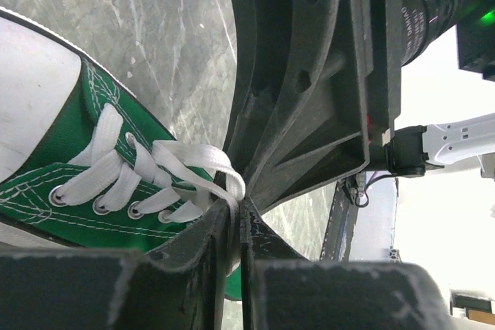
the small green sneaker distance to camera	5 inches
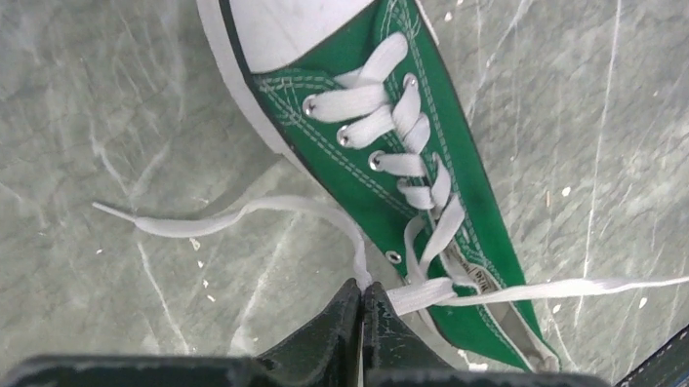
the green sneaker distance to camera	6 inches
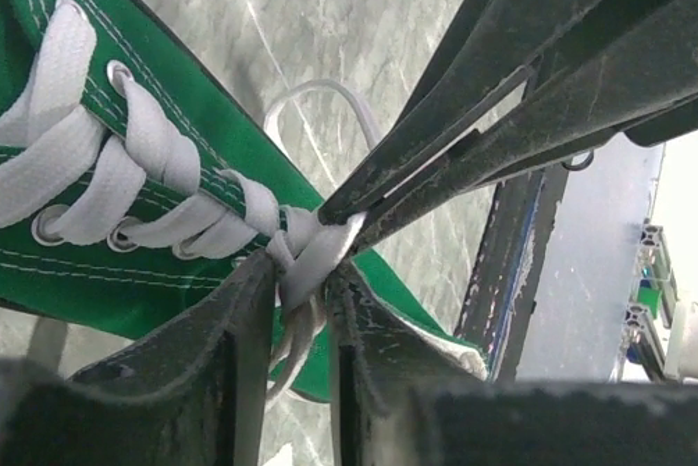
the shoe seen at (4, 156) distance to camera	4 inches
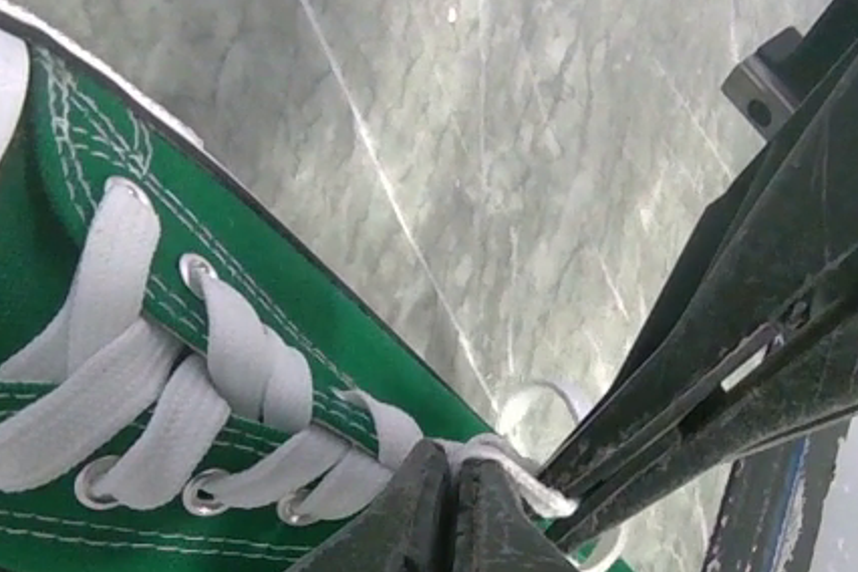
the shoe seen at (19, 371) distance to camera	5 inches
